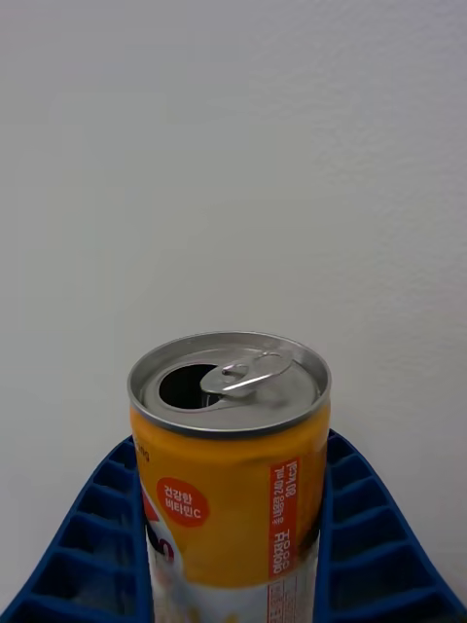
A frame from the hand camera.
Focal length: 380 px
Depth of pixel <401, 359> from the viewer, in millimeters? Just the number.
166
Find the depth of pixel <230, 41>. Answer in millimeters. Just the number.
157
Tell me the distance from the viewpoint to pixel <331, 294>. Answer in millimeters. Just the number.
169
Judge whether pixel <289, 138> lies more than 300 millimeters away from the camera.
no
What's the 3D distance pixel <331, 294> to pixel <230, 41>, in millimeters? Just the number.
115
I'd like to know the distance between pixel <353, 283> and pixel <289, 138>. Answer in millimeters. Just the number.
67
